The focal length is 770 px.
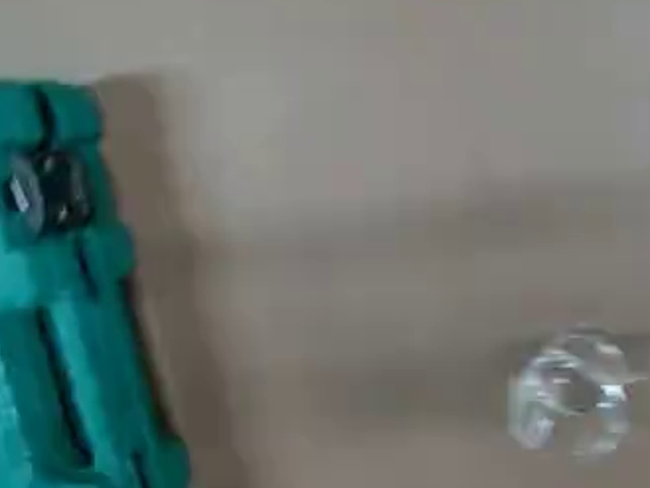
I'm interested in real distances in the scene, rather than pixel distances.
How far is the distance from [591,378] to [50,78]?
370 mm

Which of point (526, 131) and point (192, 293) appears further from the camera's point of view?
point (192, 293)

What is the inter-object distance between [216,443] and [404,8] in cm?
28.9

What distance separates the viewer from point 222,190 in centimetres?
45.8

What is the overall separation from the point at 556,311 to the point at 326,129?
155mm

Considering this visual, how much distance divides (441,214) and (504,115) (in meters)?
0.06

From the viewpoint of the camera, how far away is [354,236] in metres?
0.43

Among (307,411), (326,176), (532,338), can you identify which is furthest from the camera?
(307,411)

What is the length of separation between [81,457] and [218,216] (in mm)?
167

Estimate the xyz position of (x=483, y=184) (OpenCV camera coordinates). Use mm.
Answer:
(80, -30, 390)

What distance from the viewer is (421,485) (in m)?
0.43

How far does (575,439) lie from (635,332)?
6.7 cm

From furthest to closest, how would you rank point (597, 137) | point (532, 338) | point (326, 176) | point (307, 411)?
point (307, 411) → point (326, 176) → point (532, 338) → point (597, 137)

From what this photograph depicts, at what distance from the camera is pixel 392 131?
0.41 m

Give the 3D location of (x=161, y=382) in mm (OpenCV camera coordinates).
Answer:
(-108, 92, 504)

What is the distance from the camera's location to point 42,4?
0.49 metres

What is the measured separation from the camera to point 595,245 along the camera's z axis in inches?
14.61

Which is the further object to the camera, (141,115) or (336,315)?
(141,115)

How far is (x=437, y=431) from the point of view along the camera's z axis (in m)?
0.42

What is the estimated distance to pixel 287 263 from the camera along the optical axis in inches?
17.61

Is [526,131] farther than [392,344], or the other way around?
[392,344]

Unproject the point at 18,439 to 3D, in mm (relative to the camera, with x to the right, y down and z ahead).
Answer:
(-178, 115, 445)

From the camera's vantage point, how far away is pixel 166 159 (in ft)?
1.54
